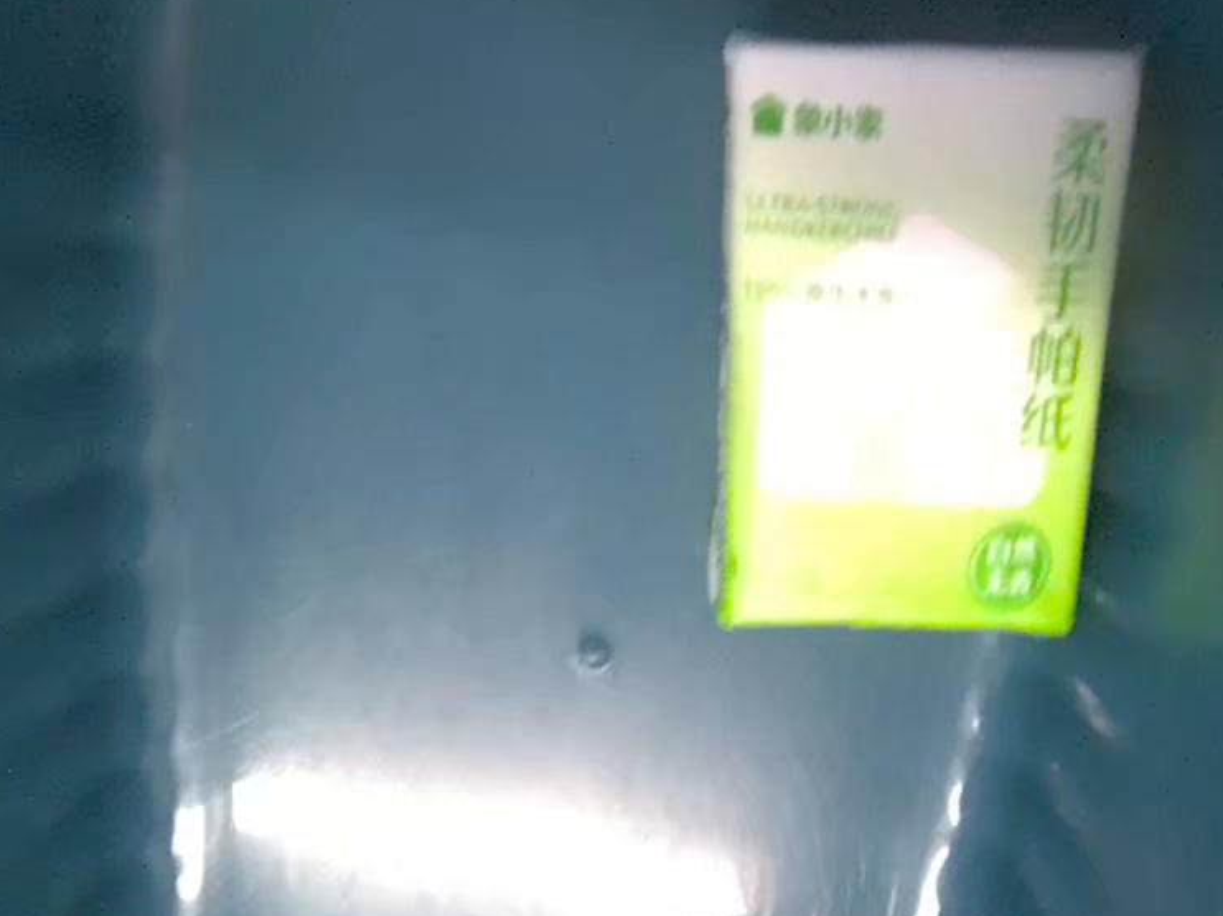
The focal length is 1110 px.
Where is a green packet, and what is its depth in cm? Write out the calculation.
Location: (925, 173)
Edges: (728, 332), (1103, 342)
Size in pixels = √((1103 - 728)² + (342 - 332)²) = 375 px
Physical size ≈ 5.1 cm
Distance from the camera = focal length × physical size / size in pixels = 1110 × 5.1 / 375 = 15.1 cm
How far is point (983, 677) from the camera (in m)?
0.19
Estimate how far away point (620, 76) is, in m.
0.16
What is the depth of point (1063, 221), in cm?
14.5
